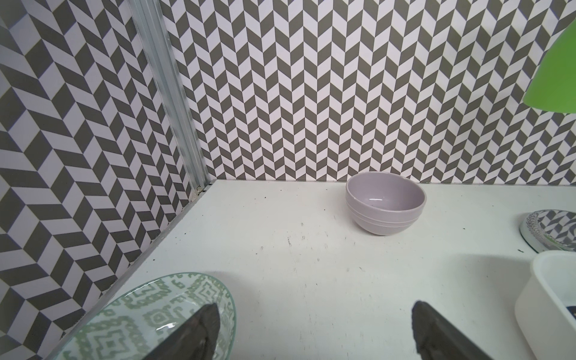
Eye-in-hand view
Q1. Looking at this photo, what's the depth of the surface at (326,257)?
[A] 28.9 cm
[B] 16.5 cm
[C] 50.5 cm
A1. A

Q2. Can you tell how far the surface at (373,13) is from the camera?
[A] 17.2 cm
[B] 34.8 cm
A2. B

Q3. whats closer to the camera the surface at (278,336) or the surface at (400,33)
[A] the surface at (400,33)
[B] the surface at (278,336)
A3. B

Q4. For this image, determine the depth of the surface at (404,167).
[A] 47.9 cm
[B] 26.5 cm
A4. A

